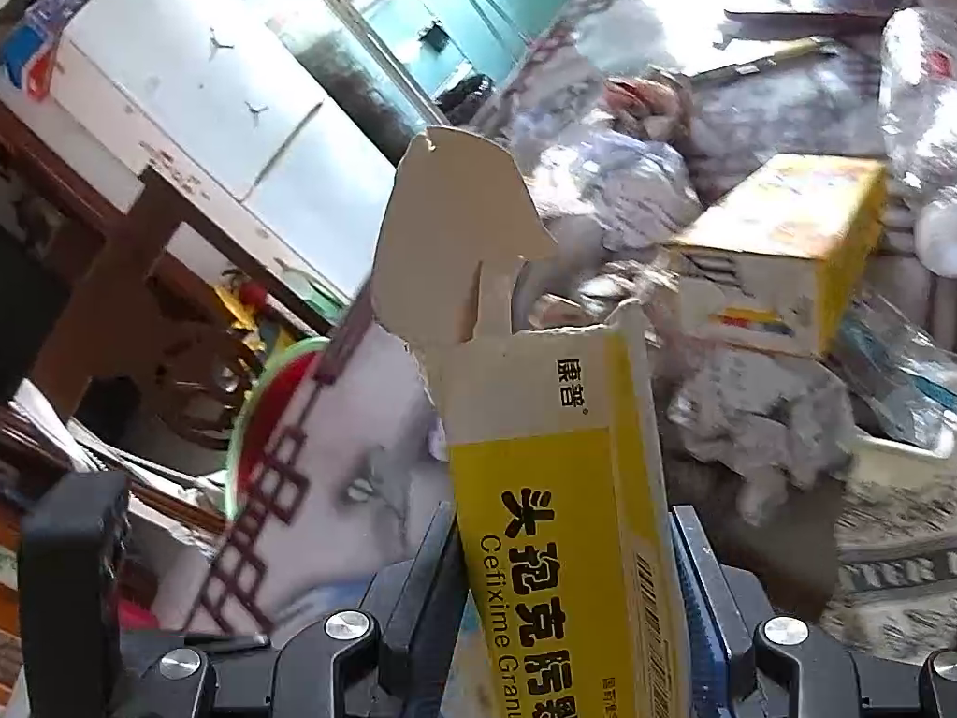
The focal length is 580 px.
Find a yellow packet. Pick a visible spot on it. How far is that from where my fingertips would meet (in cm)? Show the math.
Where the fingertips would meet: at (564, 528), depth: about 12.9 cm
Yellow packet: at (550, 428), depth: about 9.6 cm
Forward = object depth - fingertip depth = 9.6 - 12.9 = -3.3 cm
Right of the fingertips: about -0.3 cm
Down from the fingertips: about -2.7 cm
Distance = sqrt(forward^2 + right^2 + down^2) = sqrt((-3.3)^2 + (-0.3)^2 + (-2.7)^2) = 4.3 cm
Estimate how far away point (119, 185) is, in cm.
157.2
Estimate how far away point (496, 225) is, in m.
0.112
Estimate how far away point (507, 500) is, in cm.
9.5
